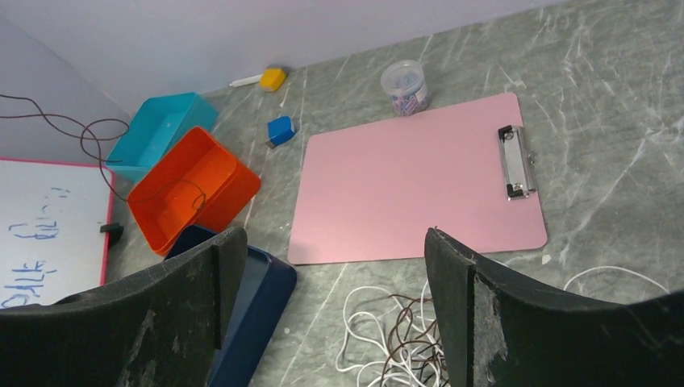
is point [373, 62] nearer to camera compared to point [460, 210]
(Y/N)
N
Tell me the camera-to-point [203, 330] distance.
I'd say 104 mm.
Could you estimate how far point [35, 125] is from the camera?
Approximately 740 mm.
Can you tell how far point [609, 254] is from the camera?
326 mm from the camera.
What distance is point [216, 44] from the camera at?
It's 680 mm away.
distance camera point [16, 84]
I'd estimate 718 mm.
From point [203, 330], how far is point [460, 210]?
approx 350 mm
